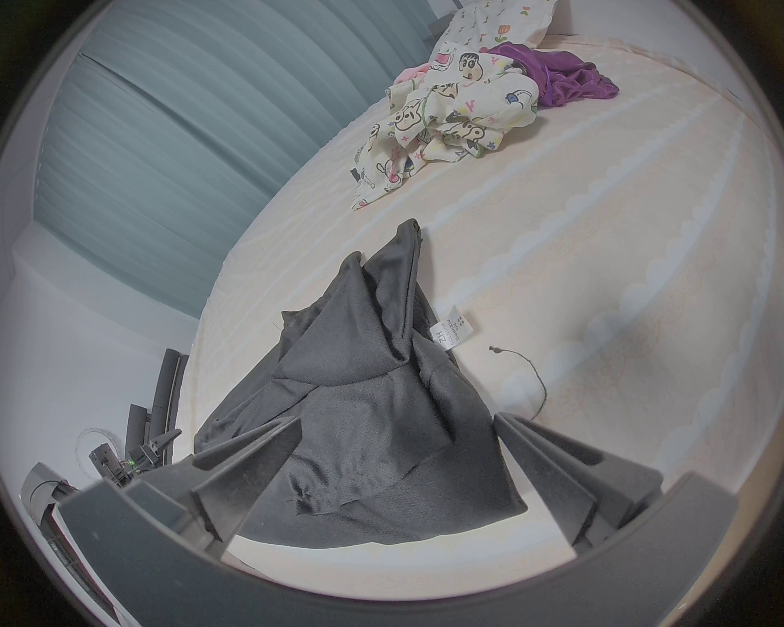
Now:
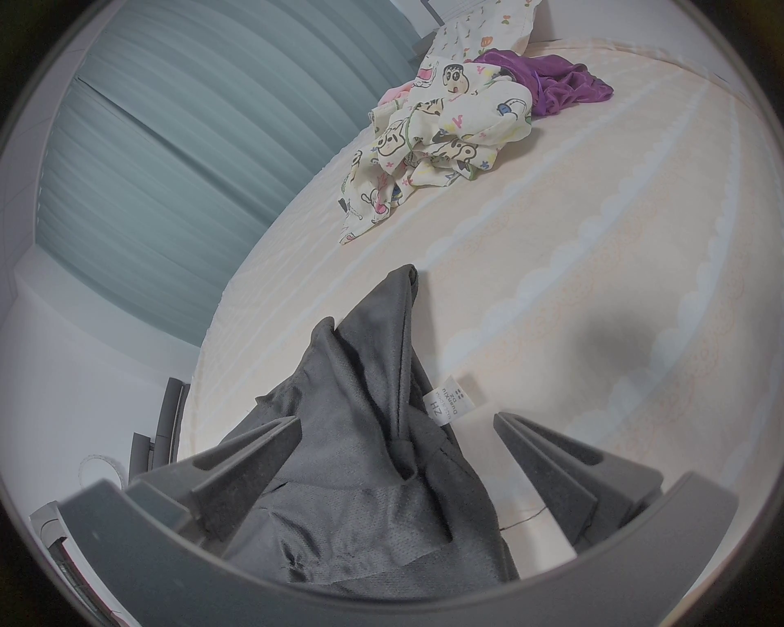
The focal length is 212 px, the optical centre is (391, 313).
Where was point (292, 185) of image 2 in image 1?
[296, 156]
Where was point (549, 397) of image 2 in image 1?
[534, 329]
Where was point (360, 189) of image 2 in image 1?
[376, 159]
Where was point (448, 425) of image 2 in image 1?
[451, 350]
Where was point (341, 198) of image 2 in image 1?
[353, 168]
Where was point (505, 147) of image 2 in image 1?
[510, 132]
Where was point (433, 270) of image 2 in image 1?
[441, 230]
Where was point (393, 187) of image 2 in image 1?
[405, 159]
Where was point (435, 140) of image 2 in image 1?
[448, 120]
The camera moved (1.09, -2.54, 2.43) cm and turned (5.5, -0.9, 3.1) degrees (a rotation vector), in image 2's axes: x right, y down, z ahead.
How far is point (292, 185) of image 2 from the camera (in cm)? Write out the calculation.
Match in image 1: (296, 156)
Lens distortion: too large to triangulate
Estimated depth ≈ 119.7 cm
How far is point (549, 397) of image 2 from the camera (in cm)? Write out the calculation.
Match in image 1: (534, 329)
Lens distortion: too large to triangulate
Estimated depth ≈ 8.3 cm
